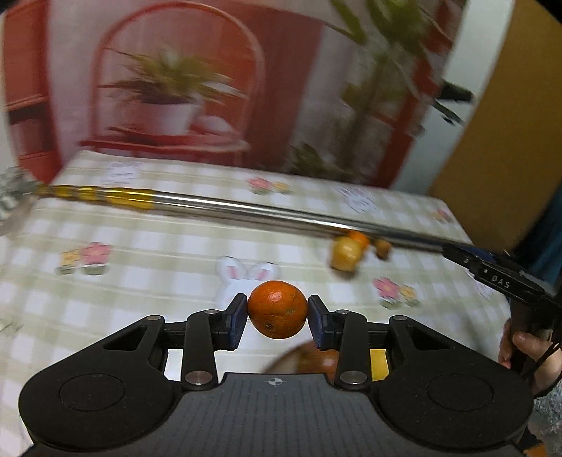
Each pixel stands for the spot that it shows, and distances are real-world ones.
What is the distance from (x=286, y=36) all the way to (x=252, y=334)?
1.864ft

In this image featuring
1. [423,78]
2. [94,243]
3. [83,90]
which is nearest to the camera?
[94,243]

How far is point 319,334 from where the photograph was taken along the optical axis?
0.354 ft

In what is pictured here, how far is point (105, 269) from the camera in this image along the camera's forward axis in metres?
0.266

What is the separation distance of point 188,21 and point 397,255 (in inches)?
24.02

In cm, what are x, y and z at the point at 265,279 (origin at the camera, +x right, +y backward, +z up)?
(-1.3, -31.8, -5.1)

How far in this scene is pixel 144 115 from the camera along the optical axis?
0.516m

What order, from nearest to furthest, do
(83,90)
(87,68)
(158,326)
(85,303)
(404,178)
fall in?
(158,326)
(85,303)
(87,68)
(83,90)
(404,178)

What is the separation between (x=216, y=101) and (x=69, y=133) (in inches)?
15.77

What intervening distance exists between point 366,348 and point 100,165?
520 millimetres

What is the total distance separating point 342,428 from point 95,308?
0.936ft

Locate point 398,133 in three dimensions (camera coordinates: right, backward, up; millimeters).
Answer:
(357, -660, 303)

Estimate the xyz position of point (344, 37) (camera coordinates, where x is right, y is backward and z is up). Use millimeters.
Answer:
(156, -454, 455)

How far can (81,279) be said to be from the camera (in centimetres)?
24.6

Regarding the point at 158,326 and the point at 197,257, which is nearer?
the point at 158,326

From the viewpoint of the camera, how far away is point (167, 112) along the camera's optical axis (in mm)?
527

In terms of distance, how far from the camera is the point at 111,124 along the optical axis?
19.92 inches

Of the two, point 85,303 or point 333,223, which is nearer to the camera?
point 85,303

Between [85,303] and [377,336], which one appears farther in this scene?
[85,303]

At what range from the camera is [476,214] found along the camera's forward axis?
0.544 meters

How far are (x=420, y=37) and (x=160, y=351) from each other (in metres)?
0.781

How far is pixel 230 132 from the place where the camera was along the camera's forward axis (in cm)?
60.5

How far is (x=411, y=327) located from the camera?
87mm
